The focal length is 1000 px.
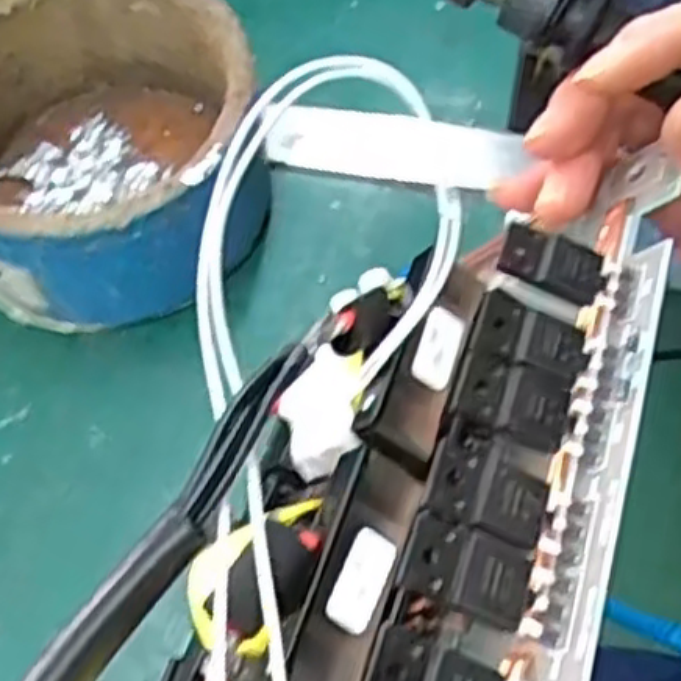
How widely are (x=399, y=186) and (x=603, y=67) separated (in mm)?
161

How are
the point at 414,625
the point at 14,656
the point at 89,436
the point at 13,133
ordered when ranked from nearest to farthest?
1. the point at 414,625
2. the point at 14,656
3. the point at 89,436
4. the point at 13,133

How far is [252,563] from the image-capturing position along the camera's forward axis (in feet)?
0.666

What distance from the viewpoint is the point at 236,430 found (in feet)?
0.649

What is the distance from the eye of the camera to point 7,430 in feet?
1.134

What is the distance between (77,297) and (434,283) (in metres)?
0.164

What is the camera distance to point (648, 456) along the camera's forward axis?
44.80 inches

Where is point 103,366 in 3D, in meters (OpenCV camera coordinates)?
(-0.083, 0.009, 0.355)

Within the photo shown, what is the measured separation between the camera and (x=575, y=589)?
20.0 centimetres

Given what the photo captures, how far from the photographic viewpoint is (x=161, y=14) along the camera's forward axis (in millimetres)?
374

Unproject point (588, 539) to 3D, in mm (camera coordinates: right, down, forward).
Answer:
(50, 40, 204)

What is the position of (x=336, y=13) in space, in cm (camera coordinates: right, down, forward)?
(-0.2, -15.1, 45.6)

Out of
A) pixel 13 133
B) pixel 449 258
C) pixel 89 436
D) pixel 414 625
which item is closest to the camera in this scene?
pixel 414 625

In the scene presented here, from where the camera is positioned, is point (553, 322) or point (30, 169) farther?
point (30, 169)

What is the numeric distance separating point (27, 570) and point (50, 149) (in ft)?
0.576

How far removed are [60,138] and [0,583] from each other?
0.185 m

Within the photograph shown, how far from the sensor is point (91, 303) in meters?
0.348

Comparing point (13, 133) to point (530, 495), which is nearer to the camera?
point (530, 495)

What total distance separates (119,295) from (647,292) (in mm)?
183

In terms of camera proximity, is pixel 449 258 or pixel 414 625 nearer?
pixel 414 625

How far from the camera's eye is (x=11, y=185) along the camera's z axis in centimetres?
39.8

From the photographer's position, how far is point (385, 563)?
219mm

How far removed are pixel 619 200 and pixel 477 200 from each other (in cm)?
12.6
